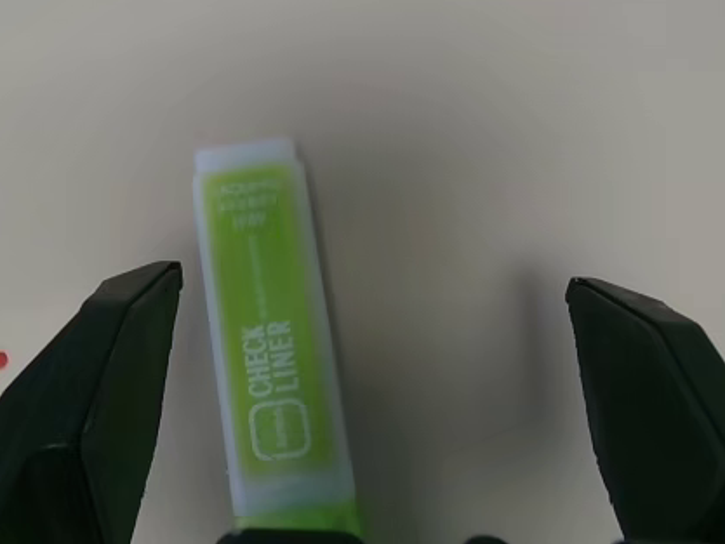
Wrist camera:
1. Between the point at (0, 416) and the point at (11, 92), which is further from where the shot was taken?
A: the point at (0, 416)
B: the point at (11, 92)
B
2. How much farther from the camera is the point at (176, 365) than the point at (89, 405)?
A: 6.2 centimeters
B: 11.2 centimeters
A
3. Work out how far the point at (206, 58) is from the camera's viewpoint.
A: 15.7 centimeters
B: 23.4 centimeters
A
4. The point at (242, 212) — depth?
A: 62.7 centimeters
B: 29.6 centimeters
C: 14.0 centimeters
D: 133.0 centimeters
C
5. camera to the point at (332, 327) distance pls
A: 7.0 centimeters
B: 3.3 centimeters
C: 14.7 centimeters
C
6. How far apart, point to point, are the point at (0, 416) and the point at (206, 58)?
A: 5.1 centimeters
B: 2.5 centimeters
C: 1.2 centimeters
D: 10.2 centimeters
D
7. Please determine how far apart the point at (332, 327) and the point at (176, 365) are.
A: 6.5 centimeters
B: 3.4 centimeters
B
